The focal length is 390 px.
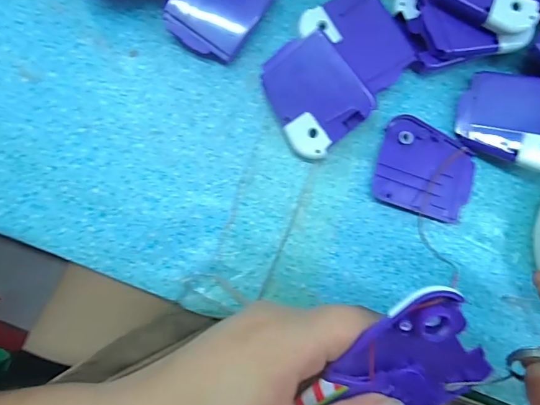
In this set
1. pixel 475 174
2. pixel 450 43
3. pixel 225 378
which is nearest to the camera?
pixel 225 378

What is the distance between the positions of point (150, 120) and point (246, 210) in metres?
0.075

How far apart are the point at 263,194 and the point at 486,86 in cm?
14.7

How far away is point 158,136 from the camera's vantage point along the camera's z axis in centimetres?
22.8

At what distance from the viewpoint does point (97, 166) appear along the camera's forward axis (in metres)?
0.225

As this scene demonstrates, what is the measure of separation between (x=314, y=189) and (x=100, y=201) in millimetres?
119

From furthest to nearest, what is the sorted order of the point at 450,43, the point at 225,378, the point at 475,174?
1. the point at 475,174
2. the point at 450,43
3. the point at 225,378

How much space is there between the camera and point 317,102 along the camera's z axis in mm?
214

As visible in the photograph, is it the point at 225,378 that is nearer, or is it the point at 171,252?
the point at 225,378

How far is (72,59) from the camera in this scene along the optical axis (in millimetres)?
225

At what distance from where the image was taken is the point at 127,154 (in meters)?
0.227

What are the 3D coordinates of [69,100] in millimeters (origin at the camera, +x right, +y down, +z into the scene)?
(-111, -58, 225)

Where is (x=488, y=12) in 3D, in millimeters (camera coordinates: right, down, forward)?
(119, -103, 198)

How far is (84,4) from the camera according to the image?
0.227 m

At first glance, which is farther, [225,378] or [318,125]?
[318,125]

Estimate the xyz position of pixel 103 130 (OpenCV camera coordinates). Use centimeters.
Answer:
(-9.3, -4.1, 22.5)

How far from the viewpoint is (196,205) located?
227 millimetres

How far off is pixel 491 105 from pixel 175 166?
0.187 m

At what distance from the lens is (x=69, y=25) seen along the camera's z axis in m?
0.226

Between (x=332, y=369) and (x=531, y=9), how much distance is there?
210 mm

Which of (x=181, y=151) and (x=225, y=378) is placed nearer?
(x=225, y=378)

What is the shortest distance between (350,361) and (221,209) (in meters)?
0.108

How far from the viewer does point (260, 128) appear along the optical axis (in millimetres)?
230
